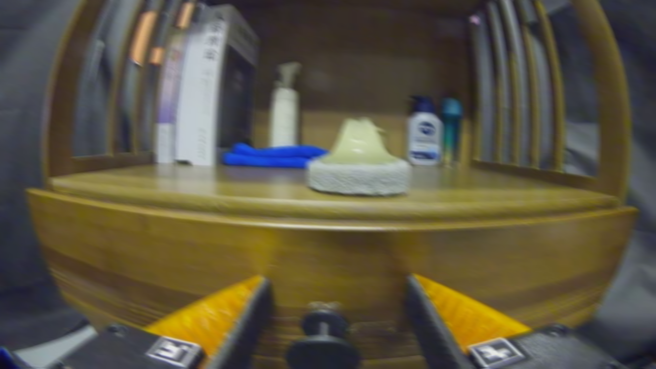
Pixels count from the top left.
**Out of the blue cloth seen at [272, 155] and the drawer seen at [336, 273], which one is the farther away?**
the blue cloth

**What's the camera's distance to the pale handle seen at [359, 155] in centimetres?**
18.0 centimetres

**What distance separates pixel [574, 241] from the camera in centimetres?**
13.5 centimetres

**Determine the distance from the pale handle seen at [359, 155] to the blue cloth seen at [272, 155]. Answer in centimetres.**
20.2 centimetres

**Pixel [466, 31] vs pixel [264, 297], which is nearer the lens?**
pixel [264, 297]

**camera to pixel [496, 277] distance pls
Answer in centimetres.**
13.8 centimetres

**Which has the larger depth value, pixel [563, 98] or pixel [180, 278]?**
pixel [563, 98]

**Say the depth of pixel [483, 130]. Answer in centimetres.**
44.6 centimetres

